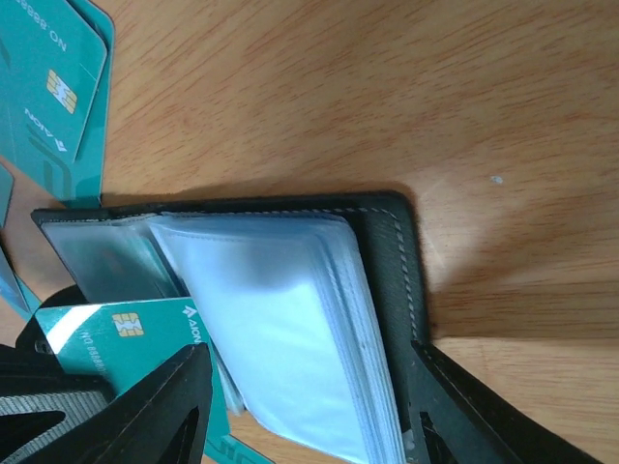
[request] Give the depth of point (169, 225) relative to the camera.
[reply] roughly 11.2 cm
[request] What's the range from the camera to point (62, 96)?
[reply] roughly 11.2 cm
[request] Let me know the depth of point (370, 437).
[reply] roughly 11.4 cm
[request] what depth is point (251, 138) at
[reply] roughly 9.2 cm
[request] How much distance separates the camera from point (416, 217)?
[reply] roughly 8.4 cm
